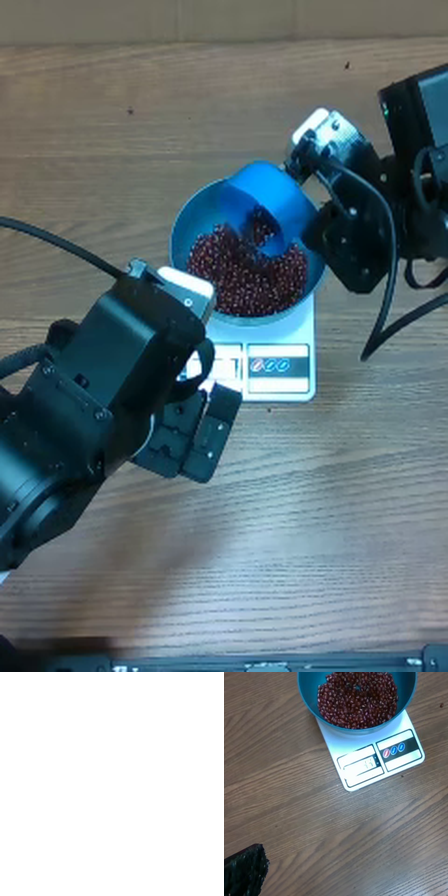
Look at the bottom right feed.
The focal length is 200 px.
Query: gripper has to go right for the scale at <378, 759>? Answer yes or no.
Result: yes
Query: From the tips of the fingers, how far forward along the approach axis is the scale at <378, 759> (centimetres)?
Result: 26.5 centimetres
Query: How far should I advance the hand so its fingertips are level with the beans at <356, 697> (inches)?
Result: 11.3 inches
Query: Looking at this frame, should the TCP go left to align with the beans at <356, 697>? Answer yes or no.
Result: yes
